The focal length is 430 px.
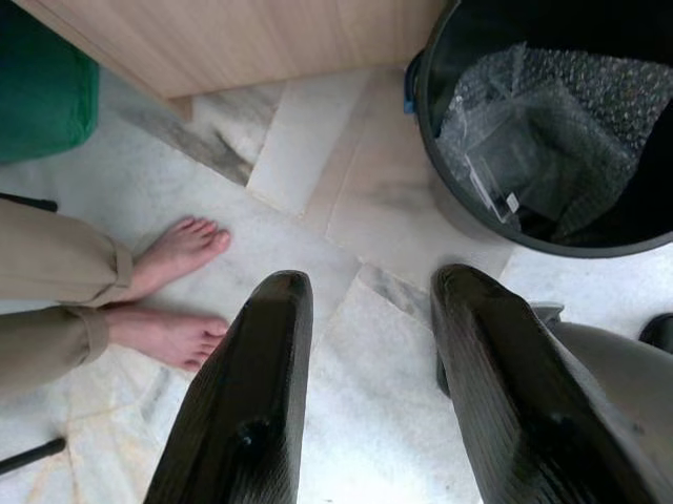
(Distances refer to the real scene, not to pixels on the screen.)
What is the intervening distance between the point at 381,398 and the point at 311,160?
383 millimetres

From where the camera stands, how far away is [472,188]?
55.4 centimetres

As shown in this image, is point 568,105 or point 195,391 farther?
point 568,105

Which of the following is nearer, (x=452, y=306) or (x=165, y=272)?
(x=452, y=306)

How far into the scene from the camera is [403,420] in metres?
0.625

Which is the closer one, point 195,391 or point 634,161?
point 195,391

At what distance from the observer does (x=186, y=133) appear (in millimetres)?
717

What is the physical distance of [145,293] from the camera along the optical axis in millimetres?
659

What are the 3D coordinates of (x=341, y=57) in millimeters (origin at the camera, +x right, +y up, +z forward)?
(1, 284, 636)

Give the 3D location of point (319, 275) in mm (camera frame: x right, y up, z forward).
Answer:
(-33, -43, 665)

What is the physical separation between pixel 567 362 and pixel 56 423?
867 millimetres

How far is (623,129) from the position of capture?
471 millimetres

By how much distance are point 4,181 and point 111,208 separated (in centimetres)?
24.0

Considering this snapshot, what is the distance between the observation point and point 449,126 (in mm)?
543

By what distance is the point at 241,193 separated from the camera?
0.697 meters

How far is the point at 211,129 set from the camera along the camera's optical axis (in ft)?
2.333

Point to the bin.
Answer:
[454,206]

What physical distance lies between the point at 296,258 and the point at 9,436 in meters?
0.577
